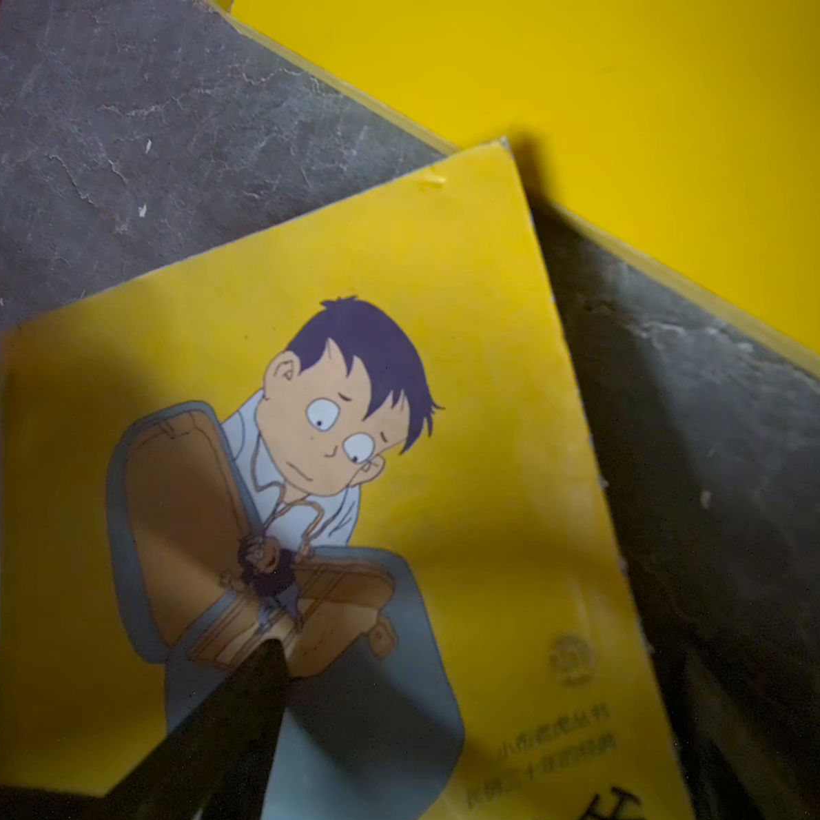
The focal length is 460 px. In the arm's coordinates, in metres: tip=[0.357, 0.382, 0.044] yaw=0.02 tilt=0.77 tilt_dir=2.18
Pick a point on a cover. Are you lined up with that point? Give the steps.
Cover: at (462, 359)
Going straight down, the gripper lands at: (465, 667)
Error right in the picture ~ 0.001 m
Error up in the picture ~ 0.059 m
Picture right, in the arm's axes = (cos(yaw), sin(yaw)) = (cos(0.02), sin(0.02)) = (1.000, 0.020)
Picture up, in the arm's axes = (-sin(yaw), cos(yaw)) = (-0.020, 1.000)
Move = error right * picture right + error up * picture up = 0.001 * (1.000, 0.020) + 0.059 * (-0.020, 1.000) = (0.000, 0.059) m
Target = tip + move = (0.357, 0.382) + (0.000, 0.059) = (0.357, 0.441) m
Distance to move = sqrt(0.000**2 + 0.059**2) = 0.059 m
Lined up (within 0.02 m)? 0.059 >= 0.02, so no
